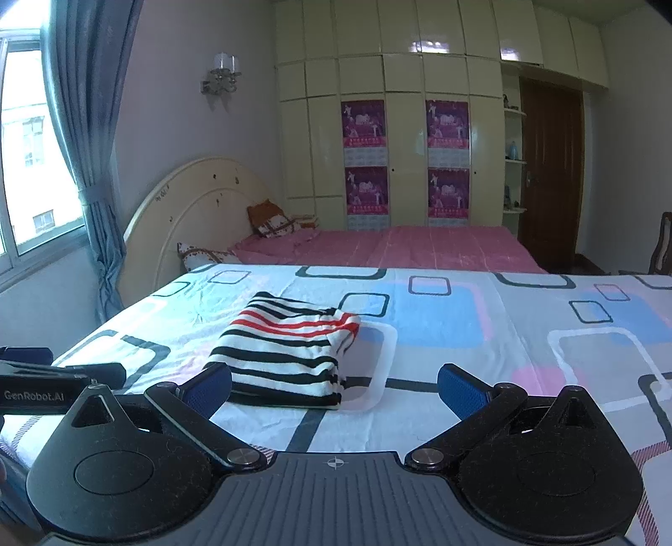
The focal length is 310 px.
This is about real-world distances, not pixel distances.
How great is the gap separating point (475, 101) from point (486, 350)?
264.0 centimetres

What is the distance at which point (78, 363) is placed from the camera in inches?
18.41

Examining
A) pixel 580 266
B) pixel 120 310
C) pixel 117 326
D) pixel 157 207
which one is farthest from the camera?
pixel 580 266

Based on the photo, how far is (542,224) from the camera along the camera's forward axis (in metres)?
2.922

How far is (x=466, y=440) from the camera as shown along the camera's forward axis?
0.062 m

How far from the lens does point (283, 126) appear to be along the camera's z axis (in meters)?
2.601

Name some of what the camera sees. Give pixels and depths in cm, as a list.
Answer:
- pink bedspread [399,248]: 179.5 cm
- cream headboard [193,210]: 153.8 cm
- garment [290,349]: 46.7 cm
- wardrobe [403,138]: 249.7 cm

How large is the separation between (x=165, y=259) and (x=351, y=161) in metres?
1.927

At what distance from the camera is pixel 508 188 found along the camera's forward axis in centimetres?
278.6

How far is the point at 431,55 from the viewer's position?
2086 millimetres

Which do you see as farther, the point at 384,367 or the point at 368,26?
the point at 368,26

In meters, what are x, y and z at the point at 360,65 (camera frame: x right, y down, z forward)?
(0.213, -1.989, 2.251)

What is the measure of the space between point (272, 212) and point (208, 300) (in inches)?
65.75

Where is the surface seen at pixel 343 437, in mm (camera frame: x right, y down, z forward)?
(8, 183, 362)

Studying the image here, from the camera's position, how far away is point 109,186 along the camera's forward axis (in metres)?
0.984

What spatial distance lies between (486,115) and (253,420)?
9.578 ft

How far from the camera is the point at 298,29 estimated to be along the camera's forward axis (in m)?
2.151

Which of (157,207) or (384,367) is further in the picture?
(157,207)
